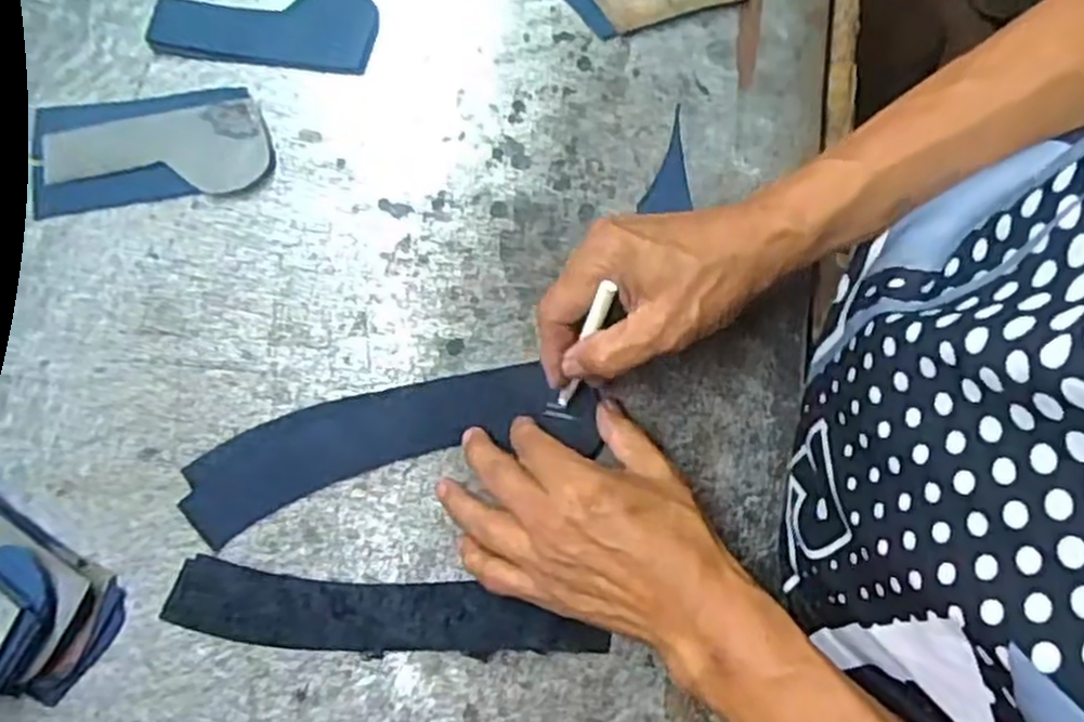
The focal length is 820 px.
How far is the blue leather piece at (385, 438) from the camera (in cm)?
44.9
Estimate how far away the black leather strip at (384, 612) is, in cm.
42.7
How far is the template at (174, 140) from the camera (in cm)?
48.3
